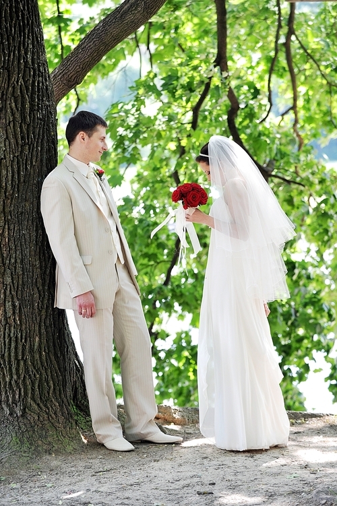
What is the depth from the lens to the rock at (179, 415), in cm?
930.5
